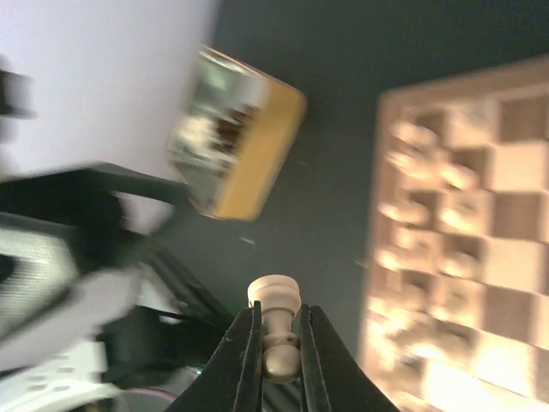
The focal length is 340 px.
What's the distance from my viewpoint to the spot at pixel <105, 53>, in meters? 0.569 meters
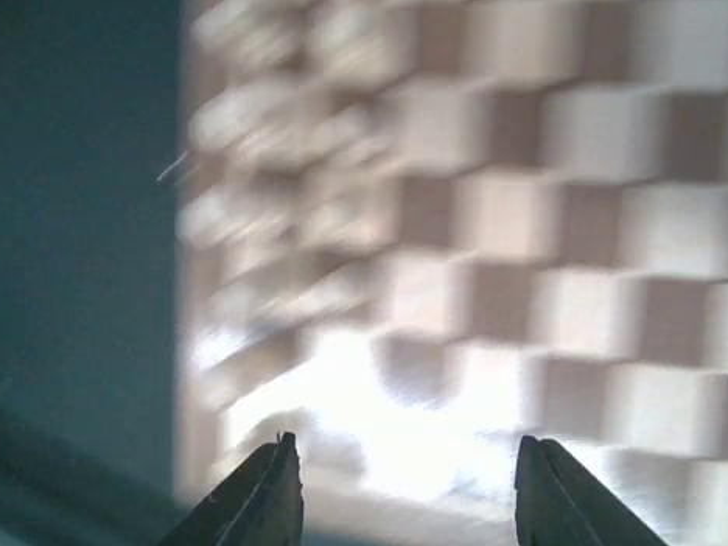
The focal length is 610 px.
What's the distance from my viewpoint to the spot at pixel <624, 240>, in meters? 0.200 meters
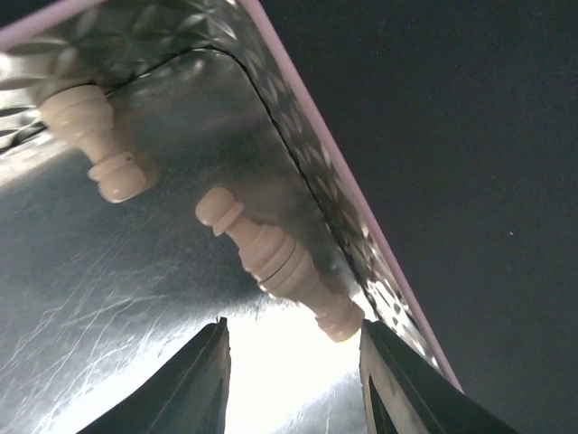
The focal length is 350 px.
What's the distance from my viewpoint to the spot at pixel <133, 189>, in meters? 0.092 meters
